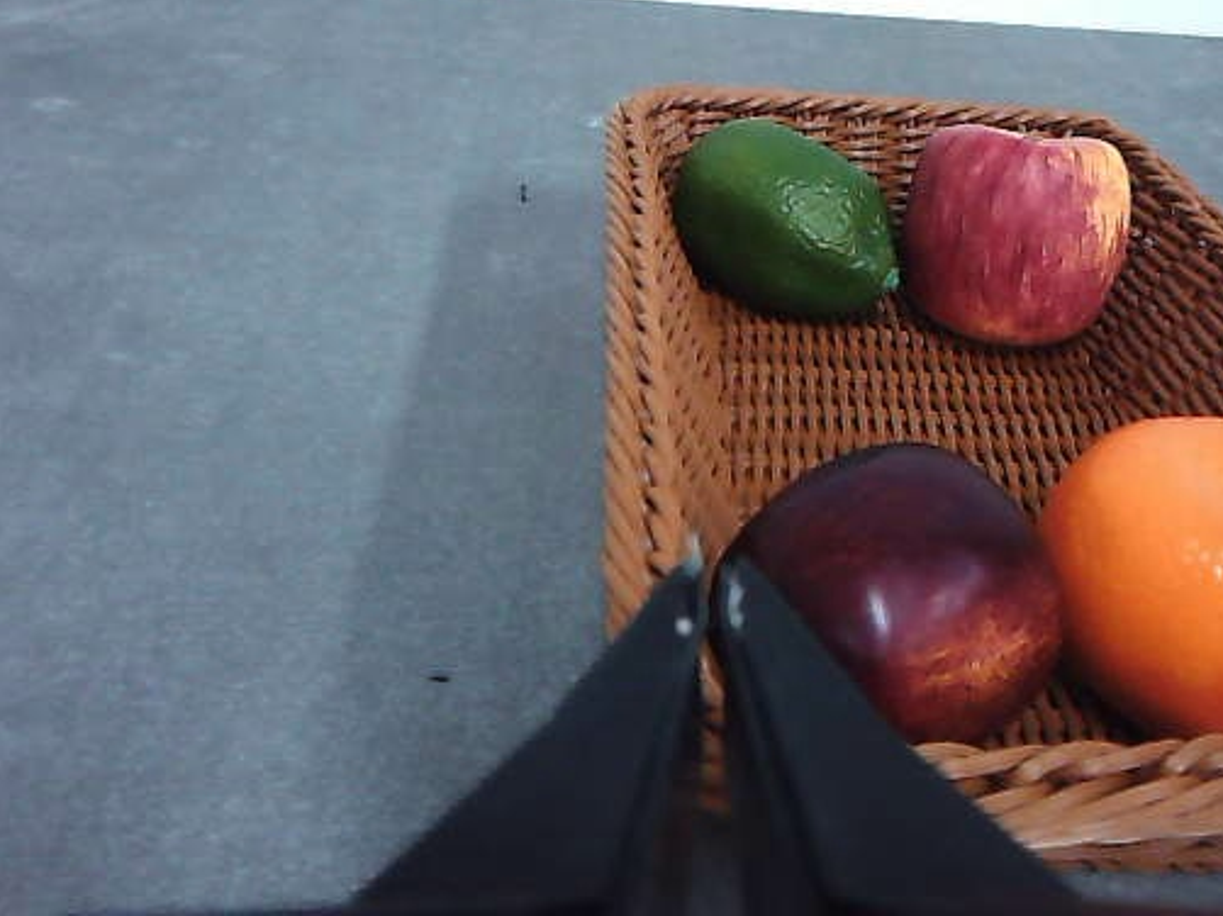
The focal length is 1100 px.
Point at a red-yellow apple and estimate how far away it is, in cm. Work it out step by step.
Position in the image: (1014, 220)
Edge pixels: (904, 224), (1124, 249)
Size in pixels = √((1124 - 904)² + (249 - 224)²) = 221 px
Actual size ≈ 6.8 cm
Distance = focal length · actual size / size in pixels = 1100 · 6.8 / 221 = 33.8 cm
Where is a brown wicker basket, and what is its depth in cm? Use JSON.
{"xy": [727, 398], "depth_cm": 33.9}
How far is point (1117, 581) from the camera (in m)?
0.222
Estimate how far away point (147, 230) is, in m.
0.411
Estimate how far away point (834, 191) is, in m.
0.355
